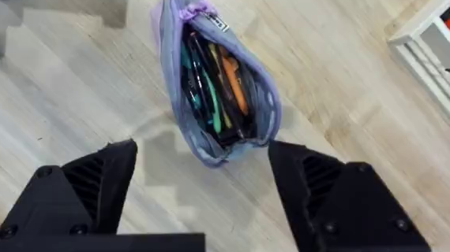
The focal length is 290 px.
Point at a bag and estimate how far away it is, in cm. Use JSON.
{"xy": [216, 92], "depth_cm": 35.8}
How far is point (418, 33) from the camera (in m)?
0.359
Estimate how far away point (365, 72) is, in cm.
40.3
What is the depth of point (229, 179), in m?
0.402
